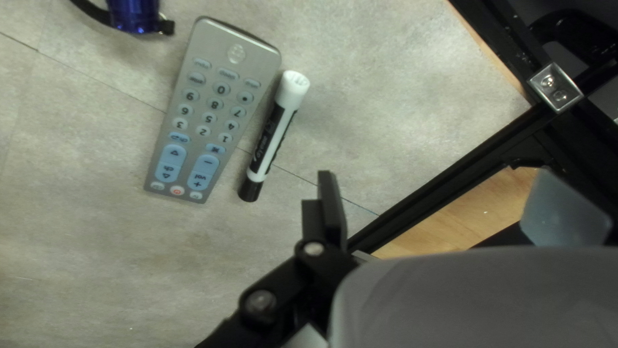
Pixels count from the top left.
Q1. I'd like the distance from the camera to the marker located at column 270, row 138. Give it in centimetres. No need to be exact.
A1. approximately 24 centimetres

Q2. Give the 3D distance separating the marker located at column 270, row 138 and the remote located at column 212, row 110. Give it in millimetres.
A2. approximately 48 millimetres

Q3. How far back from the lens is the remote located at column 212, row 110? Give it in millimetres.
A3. approximately 213 millimetres

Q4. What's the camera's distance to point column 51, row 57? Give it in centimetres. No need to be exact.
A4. approximately 21 centimetres

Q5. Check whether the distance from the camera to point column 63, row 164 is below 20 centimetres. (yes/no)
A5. no

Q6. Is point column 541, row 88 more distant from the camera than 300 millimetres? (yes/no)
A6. no

